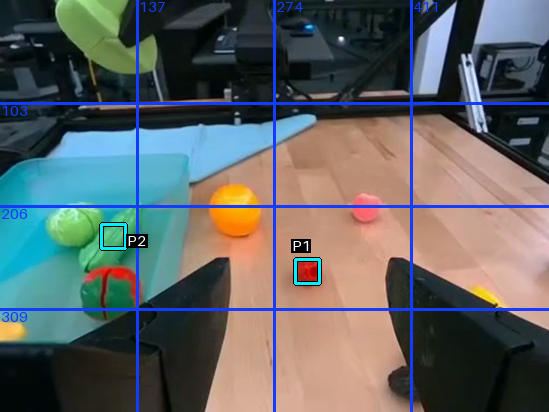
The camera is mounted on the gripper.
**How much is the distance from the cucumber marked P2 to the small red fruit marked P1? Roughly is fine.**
around 19 cm

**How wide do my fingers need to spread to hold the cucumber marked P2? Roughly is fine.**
around 3 cm

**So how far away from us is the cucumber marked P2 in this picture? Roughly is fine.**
around 35 cm

